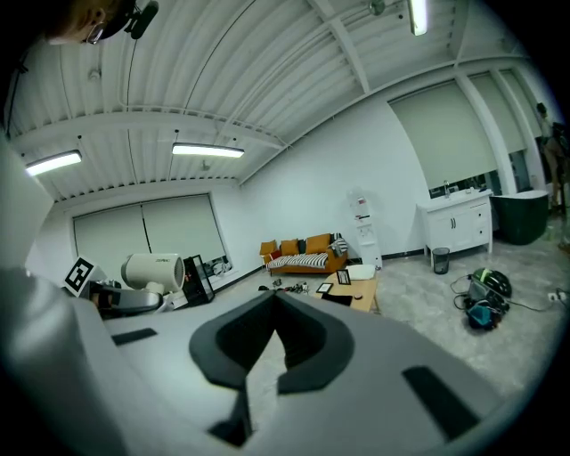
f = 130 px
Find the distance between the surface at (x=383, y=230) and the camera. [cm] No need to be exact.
about 186 cm
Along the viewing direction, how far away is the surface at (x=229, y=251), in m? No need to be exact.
about 3.31 m
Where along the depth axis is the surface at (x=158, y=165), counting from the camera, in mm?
about 1847 mm
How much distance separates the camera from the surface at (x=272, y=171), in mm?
about 3086 mm
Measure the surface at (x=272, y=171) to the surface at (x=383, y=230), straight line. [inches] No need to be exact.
about 103 in
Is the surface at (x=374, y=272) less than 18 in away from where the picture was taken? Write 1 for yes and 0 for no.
0
